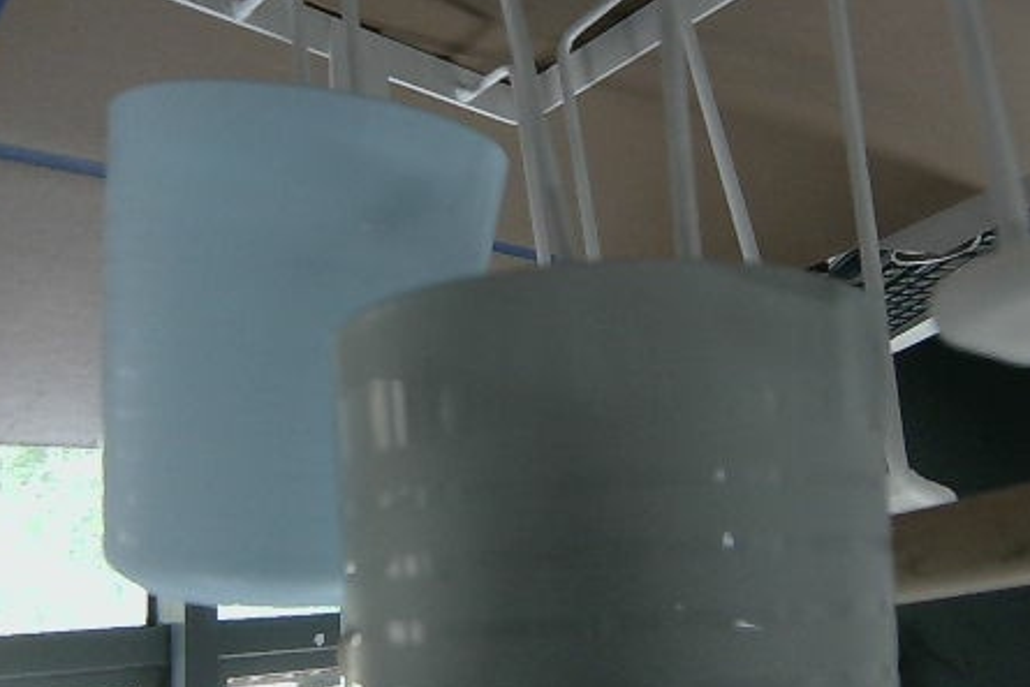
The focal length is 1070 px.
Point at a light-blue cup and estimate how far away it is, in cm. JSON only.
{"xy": [271, 209], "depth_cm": 17.0}
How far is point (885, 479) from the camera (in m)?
0.122
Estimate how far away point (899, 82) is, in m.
0.377
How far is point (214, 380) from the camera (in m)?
0.169
